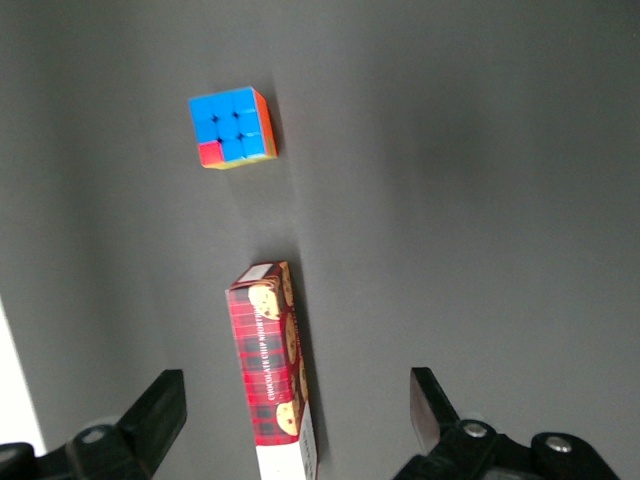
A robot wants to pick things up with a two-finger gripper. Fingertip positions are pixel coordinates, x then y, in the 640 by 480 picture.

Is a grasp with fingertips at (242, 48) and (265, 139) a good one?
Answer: No

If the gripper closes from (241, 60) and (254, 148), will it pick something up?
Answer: No

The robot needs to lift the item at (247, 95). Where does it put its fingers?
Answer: [[231, 87], [246, 173]]

